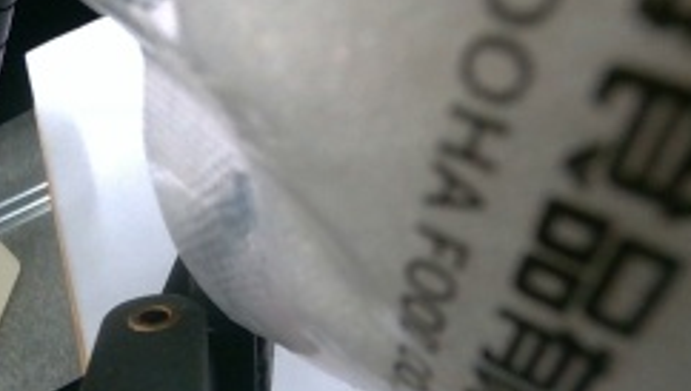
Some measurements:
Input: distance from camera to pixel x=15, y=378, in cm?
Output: 102.3 centimeters.
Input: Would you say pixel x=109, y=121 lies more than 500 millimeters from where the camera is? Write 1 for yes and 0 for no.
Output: 0
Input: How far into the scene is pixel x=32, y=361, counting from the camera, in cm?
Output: Looks like 103.6 centimeters.
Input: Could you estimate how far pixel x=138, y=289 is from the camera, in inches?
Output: That's 9.5 inches.
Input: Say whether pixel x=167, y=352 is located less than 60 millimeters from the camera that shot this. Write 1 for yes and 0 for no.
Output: 0
